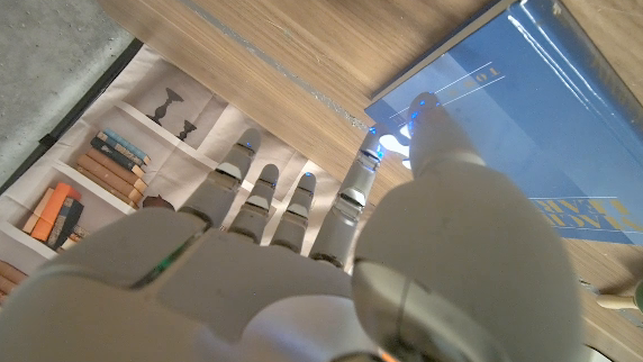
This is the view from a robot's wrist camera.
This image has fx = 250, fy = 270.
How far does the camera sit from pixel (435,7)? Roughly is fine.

18cm.

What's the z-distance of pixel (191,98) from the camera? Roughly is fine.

57cm.

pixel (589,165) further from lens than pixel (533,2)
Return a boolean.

True

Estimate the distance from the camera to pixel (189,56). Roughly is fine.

47cm.

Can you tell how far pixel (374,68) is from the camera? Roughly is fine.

25cm.

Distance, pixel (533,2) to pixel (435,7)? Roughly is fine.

6cm.

